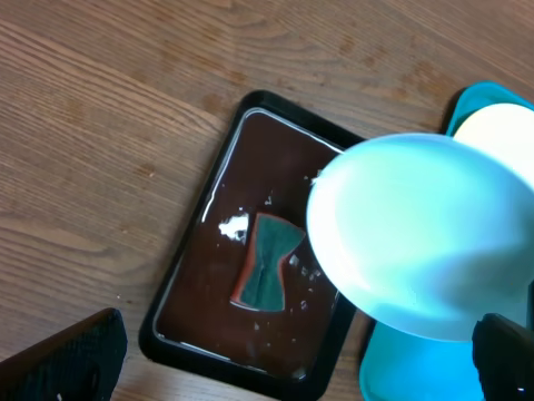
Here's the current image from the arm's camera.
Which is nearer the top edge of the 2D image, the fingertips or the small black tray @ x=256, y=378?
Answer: The fingertips are closer to the top edge than the small black tray @ x=256, y=378.
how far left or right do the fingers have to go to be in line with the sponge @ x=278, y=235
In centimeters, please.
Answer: Taken left-right from the claw, the sponge @ x=278, y=235 is located 2.3 cm left.
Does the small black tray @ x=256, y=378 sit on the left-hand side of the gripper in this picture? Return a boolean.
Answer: True
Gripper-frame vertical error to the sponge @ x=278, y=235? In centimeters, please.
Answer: For the arm to point straight at the sponge @ x=278, y=235, its up/down shift in the gripper frame is 12.9 cm down.
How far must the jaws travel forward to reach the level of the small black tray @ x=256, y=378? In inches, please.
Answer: For the fingertips to be even with the small black tray @ x=256, y=378, the arm must advance 7.1 in.
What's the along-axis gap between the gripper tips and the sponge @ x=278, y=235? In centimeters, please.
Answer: For the fingertips to be even with the sponge @ x=278, y=235, the arm must advance 25.6 cm.
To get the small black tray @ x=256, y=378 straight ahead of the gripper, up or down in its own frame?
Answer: To aim directly at the small black tray @ x=256, y=378, the end effector must shift, in its own frame, down.
